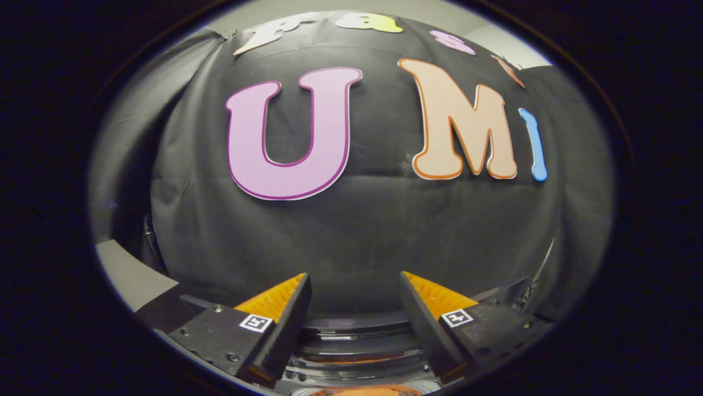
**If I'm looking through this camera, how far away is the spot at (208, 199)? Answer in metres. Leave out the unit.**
0.312

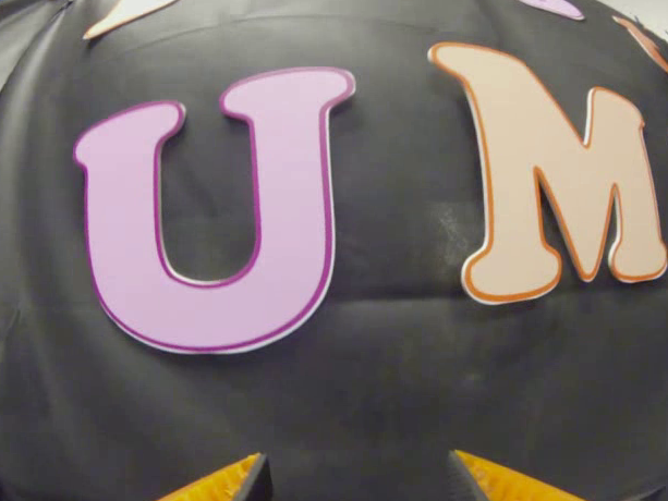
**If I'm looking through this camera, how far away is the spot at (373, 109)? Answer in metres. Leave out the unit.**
0.313

